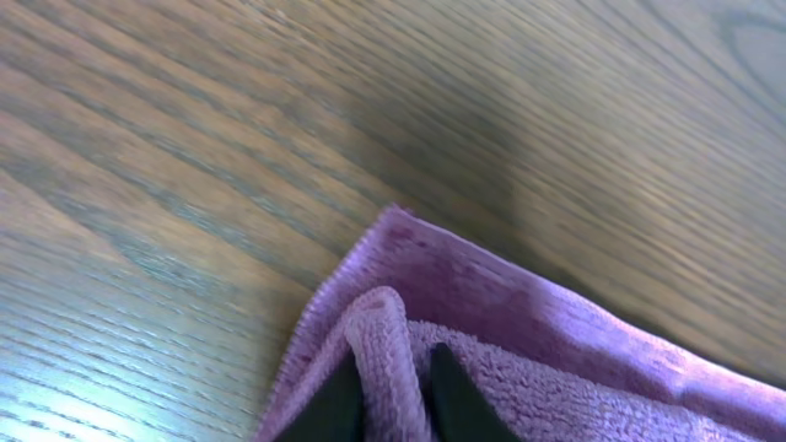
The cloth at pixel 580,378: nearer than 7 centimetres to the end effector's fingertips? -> no
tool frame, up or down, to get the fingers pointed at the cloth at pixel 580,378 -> down
